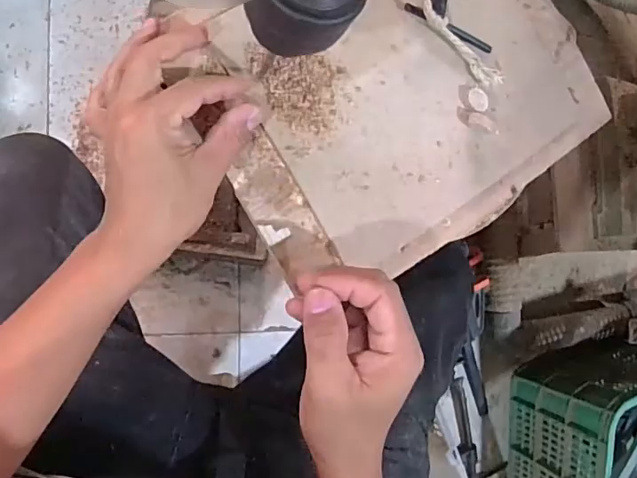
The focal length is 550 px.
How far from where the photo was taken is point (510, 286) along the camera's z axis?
36.86 inches

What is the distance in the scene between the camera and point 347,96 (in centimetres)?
39.8

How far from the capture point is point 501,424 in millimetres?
1001

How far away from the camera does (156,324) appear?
0.825 m

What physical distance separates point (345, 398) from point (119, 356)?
0.234 m

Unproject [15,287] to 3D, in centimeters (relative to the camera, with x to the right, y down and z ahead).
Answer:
(-26.0, 4.0, 42.1)

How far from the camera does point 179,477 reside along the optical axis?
0.401m

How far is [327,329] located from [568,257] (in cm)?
89.7

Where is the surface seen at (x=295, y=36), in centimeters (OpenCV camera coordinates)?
(-0.6, -9.7, 25.3)

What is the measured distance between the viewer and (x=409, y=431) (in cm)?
50.6

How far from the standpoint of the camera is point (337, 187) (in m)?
0.394

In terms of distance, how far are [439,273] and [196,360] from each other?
472 mm

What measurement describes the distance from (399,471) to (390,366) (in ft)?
0.763

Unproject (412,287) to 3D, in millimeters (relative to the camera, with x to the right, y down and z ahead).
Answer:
(92, 44, 525)

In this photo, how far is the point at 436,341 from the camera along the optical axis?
1.743ft

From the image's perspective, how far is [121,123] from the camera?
31.1cm
